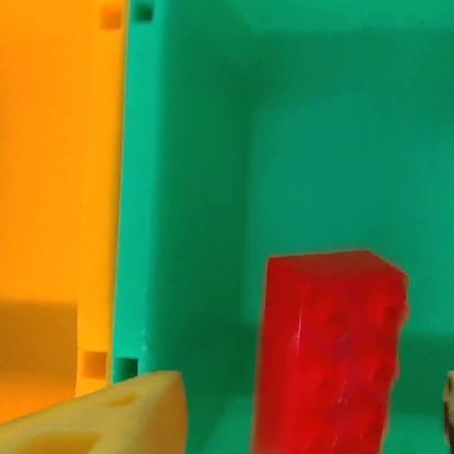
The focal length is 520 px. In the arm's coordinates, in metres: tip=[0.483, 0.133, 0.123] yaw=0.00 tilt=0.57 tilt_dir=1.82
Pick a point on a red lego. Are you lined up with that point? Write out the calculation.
Red lego: at (354, 362)
Spot straight below the gripper: (317, 394)
Error right in the picture ≈ 0.007 m
Error up in the picture ≈ 0.006 m
Picture right, in the arm's axes = (cos(yaw), sin(yaw)) = (cos(0.00), sin(0.00)) = (1.000, 0.000)
Picture up, in the arm's axes = (-sin(yaw), cos(yaw)) = (0.000, 1.000)
Move = error right × picture right + error up × picture up = 0.007 × (1.000, 0.000) + 0.006 × (0.000, 1.000) = (0.007, 0.006) m
Goal = tip + move = (0.483, 0.133) + (0.007, 0.006) = (0.490, 0.139) m
Distance to move = √(0.007² + 0.006²) = 0.009 m
Lined up (within 0.02 m)? 0.009 < 0.02, so yes
